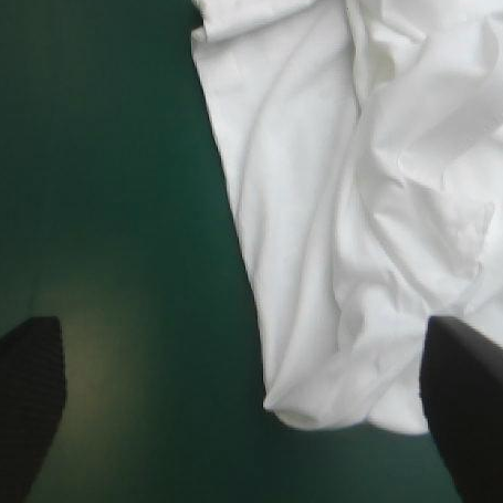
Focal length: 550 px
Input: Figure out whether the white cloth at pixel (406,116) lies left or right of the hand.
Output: right
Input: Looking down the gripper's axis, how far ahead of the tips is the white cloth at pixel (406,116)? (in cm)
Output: 16.1
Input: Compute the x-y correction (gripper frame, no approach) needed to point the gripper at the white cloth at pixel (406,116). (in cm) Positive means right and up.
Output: [7.9, 2.1]
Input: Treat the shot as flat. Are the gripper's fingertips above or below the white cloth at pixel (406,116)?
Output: below
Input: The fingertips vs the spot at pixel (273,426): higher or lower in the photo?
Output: higher
